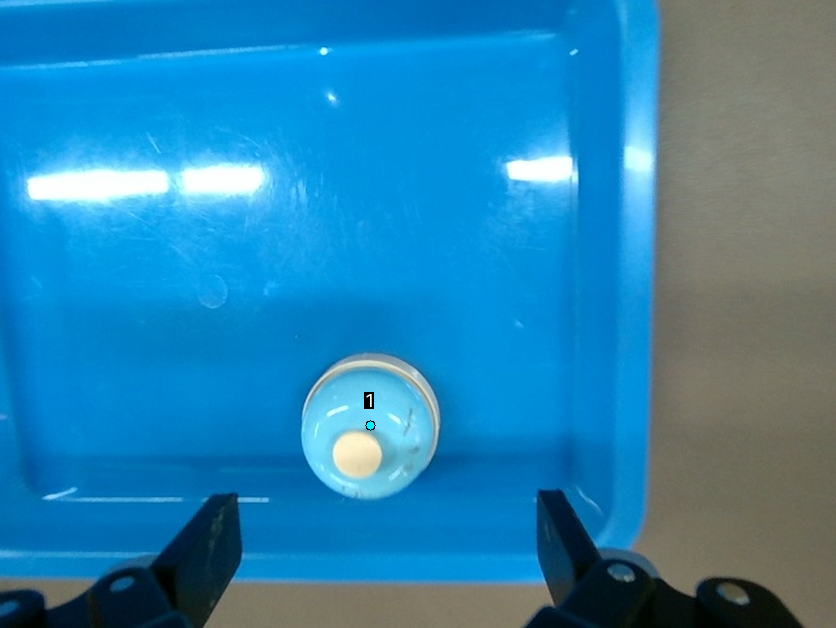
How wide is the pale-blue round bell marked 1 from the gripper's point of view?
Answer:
6.1 centimetres
